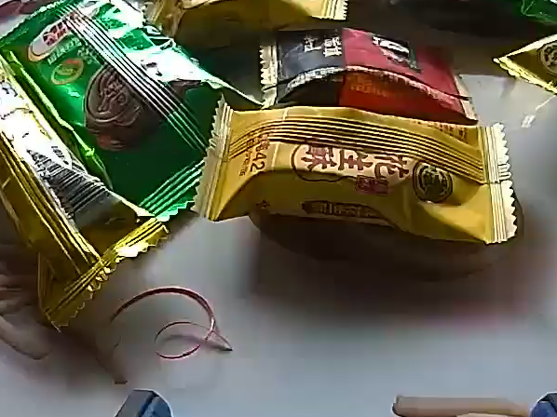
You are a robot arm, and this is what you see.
the long gold snack bar @ (331, 164) long side = 8 centimetres
the long gold snack bar @ (331, 164) est. width = 3 centimetres
the long gold snack bar @ (331, 164) depth = 14 centimetres
